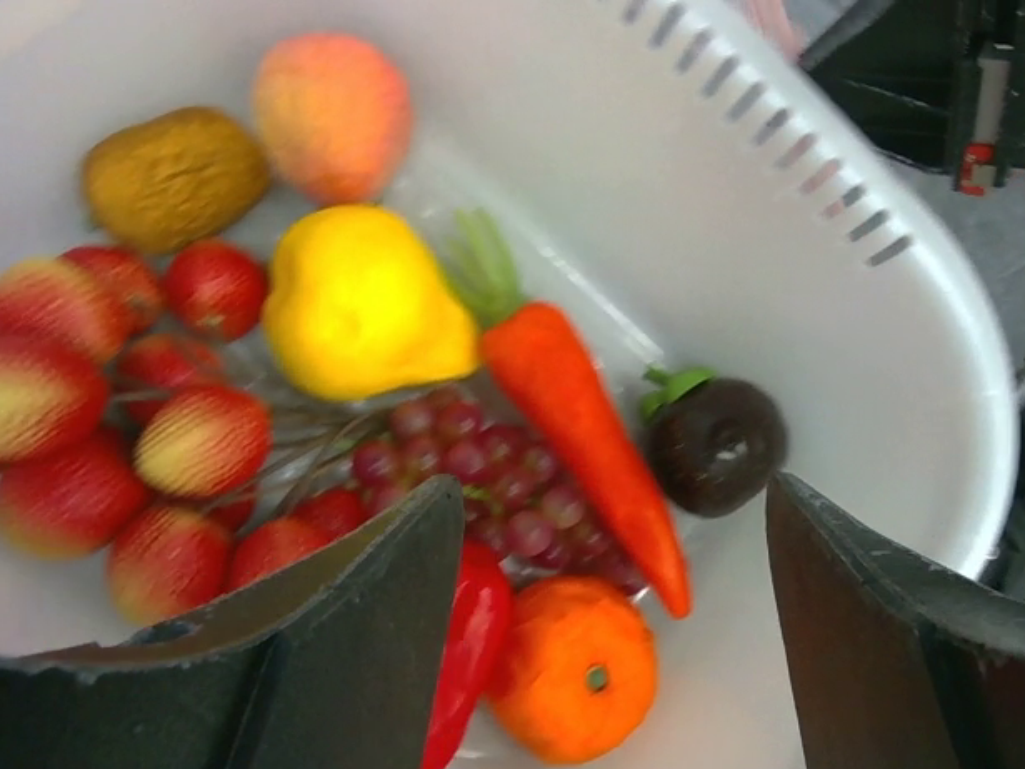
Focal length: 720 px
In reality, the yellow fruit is 69 millimeters wide.
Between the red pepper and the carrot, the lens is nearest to the red pepper.
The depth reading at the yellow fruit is 259 millimeters.
